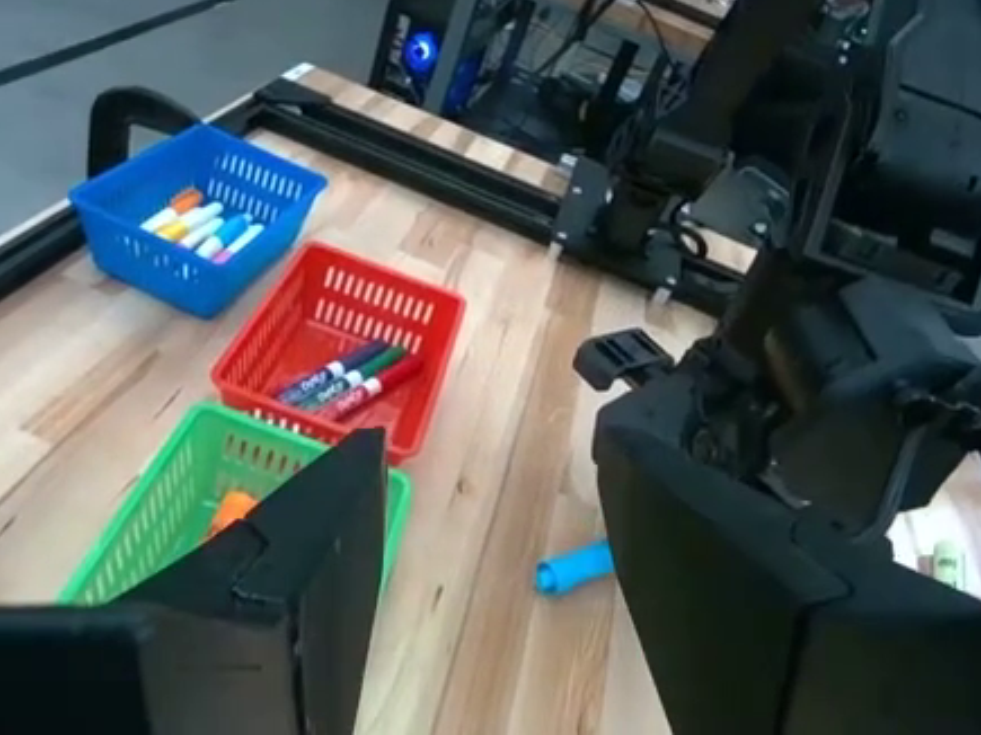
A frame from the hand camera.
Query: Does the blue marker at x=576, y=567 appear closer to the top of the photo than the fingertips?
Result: no
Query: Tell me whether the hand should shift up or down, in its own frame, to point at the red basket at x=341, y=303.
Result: down
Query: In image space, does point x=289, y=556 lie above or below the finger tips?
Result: below
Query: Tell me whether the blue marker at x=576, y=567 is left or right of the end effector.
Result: right
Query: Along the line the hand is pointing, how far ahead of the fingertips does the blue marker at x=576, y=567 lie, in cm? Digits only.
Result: 23.5
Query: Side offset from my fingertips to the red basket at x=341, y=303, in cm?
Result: 7.4 left
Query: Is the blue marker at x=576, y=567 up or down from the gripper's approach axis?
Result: down
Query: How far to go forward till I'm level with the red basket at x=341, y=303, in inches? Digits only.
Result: 14.9
